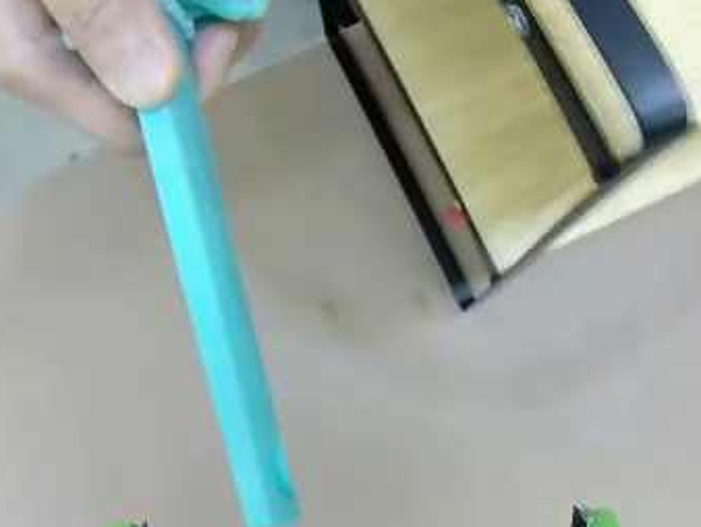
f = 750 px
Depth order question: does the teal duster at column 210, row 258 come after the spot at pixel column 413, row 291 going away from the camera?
No
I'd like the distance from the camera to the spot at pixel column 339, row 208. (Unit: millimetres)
484 mm
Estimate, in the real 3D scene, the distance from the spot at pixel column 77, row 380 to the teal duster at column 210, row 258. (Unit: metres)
0.328 m
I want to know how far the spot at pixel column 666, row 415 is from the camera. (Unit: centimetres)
45.1 cm
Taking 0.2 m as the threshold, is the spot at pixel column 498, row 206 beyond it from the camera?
Yes
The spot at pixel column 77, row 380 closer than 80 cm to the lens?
Yes
